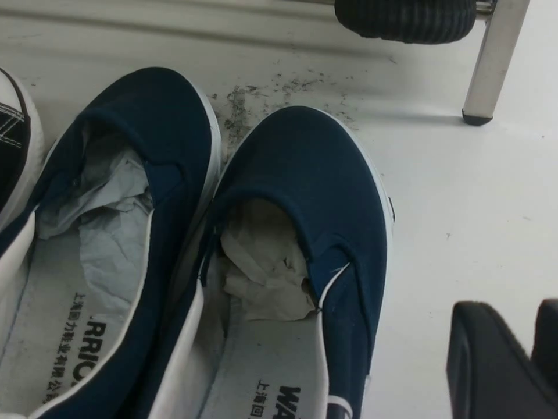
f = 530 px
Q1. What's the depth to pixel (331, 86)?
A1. 427 mm

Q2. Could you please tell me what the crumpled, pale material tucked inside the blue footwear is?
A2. It looks like crumpled paper stuffing.

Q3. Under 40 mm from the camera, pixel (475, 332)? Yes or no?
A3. no

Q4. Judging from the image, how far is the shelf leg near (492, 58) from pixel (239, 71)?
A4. 196 mm

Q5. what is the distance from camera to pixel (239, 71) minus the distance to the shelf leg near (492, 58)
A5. 85 mm

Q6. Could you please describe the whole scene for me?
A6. A pair of navy blue slip-on shoes with white trim sits on a pale surface, with crumpled paper stuffed inside them. Part of a black and white shoe is visible at the left edge, and a metal leg stands near the top right beside a dark, ridged, rounded object. Dark gripper fingers show at the lower right, and there are some dark smudges on the surface near the toes of the shoes.

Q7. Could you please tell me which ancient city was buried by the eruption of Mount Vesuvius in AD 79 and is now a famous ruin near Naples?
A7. Pompeii

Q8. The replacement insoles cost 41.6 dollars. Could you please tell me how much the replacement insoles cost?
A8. 41.6 dollars

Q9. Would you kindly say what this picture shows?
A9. The picture shows a close view from above of navy slip-on shoes on a pale surface, next to part of another shoe and a metal leg.

